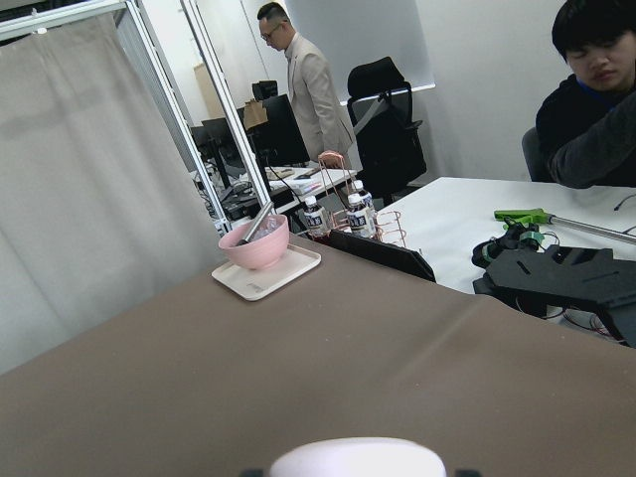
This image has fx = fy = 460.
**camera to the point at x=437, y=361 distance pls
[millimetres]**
677 mm.

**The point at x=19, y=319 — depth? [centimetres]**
166.6 cm.

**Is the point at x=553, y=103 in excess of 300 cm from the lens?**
Nope.

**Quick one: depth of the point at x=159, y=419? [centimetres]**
76.9 cm.

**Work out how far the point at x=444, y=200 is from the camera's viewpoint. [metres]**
1.533 m.

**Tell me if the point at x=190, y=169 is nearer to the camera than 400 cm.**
Yep.

